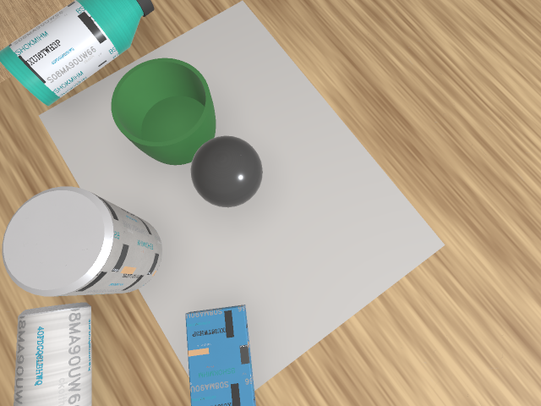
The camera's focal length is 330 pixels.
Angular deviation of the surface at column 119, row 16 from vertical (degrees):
33
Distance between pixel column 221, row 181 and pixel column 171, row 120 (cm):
12.1
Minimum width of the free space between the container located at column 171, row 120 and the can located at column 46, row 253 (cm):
5.8
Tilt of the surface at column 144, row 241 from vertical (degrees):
0
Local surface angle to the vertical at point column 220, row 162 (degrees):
83
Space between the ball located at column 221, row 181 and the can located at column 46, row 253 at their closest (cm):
5.5
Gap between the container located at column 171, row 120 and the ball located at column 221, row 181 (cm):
0.6
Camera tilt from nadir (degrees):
14
